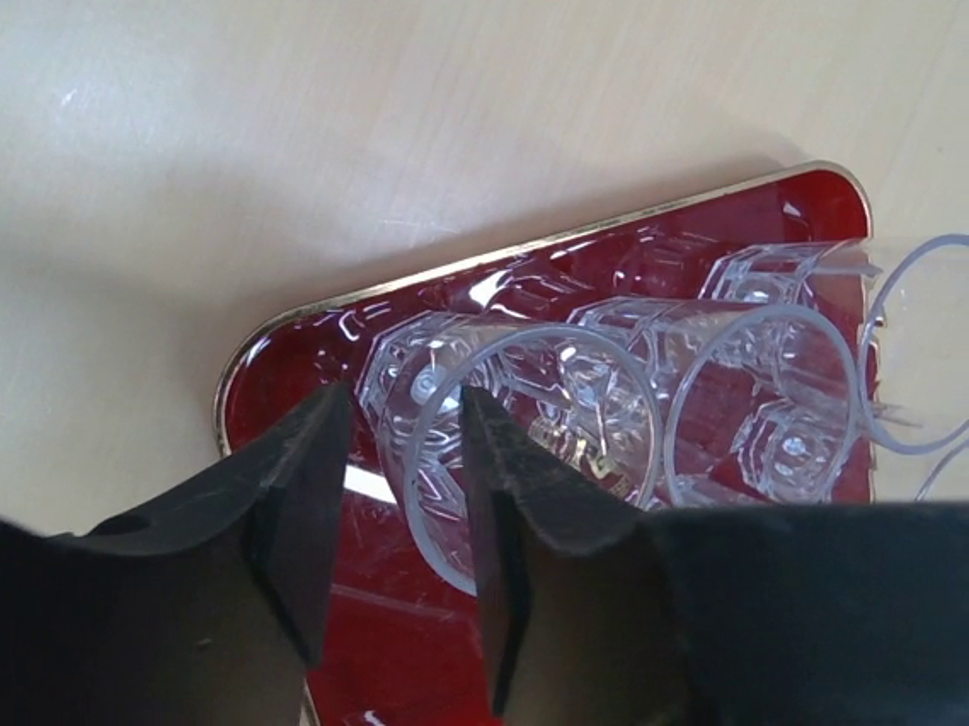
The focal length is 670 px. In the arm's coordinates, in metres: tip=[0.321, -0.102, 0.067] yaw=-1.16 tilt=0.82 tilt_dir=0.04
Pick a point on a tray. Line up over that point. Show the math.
Tray: at (402, 641)
Spot straight below the gripper: (402, 399)
Offset right in the picture ≈ 0.017 m
Offset up in the picture ≈ -0.098 m
Picture right, in the arm's axes = (cos(yaw), sin(yaw)) = (cos(-1.16), sin(-1.16)) = (0.399, -0.917)
Picture up, in the arm's axes = (-sin(yaw), cos(yaw)) = (0.917, 0.399)
Move = offset right × picture right + offset up × picture up = 0.017 × (0.399, -0.917) + (-0.098) × (0.917, 0.399) = (-0.083, -0.055) m
Target = tip + move = (0.321, -0.102) + (-0.083, -0.055) = (0.238, -0.157) m
Distance to move = √((-0.083)² + (-0.055)²) = 0.100 m
Already lined up (within 0.02 m)? 0.100 ≥ 0.02, so no
